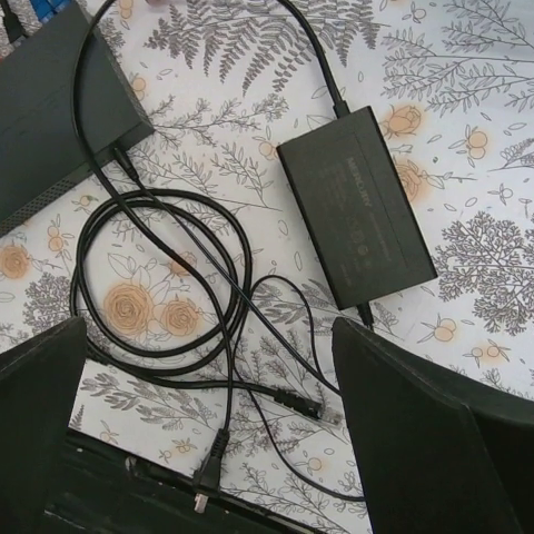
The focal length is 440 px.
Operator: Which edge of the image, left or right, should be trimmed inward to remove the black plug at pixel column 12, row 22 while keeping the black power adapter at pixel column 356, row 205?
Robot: Left.
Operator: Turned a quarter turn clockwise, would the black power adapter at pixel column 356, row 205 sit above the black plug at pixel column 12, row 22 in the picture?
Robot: No.
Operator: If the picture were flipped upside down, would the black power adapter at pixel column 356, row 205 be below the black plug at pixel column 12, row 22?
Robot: No.
